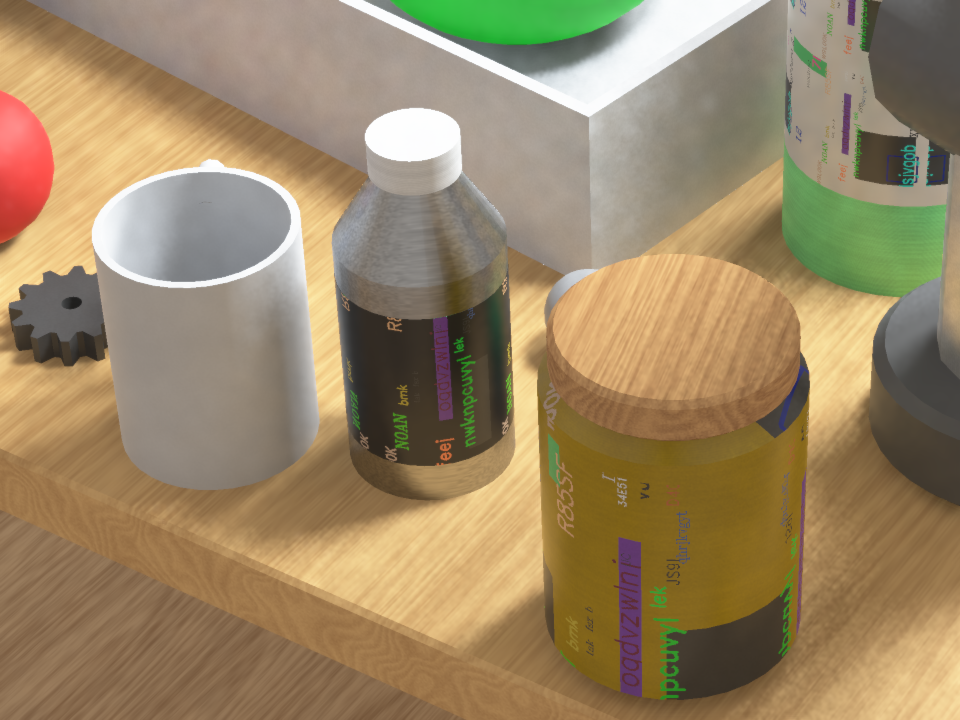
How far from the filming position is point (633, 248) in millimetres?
1064

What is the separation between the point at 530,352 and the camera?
3.368ft

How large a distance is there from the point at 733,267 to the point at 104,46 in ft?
1.39

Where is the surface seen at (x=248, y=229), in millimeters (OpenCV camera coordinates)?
(-79, -44, 984)

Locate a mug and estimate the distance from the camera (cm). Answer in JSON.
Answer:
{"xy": [210, 341], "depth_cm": 93.5}

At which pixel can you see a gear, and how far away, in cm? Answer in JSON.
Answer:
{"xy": [60, 318], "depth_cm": 103.4}

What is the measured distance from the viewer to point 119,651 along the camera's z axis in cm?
217.4

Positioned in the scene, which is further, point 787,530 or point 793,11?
point 793,11

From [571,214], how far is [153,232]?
0.514 ft

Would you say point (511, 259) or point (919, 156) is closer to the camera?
point (919, 156)

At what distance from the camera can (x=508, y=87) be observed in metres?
1.03

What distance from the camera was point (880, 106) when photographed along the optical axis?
996 millimetres

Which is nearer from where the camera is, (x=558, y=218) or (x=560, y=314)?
(x=560, y=314)

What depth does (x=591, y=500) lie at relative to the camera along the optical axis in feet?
2.76

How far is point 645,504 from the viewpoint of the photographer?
2.729 ft

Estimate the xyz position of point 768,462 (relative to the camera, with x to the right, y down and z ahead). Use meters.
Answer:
(0.083, 0.030, 0.833)

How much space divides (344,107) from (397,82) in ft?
0.13

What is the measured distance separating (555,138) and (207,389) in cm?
16.7

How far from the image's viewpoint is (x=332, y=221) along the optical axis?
3.593ft
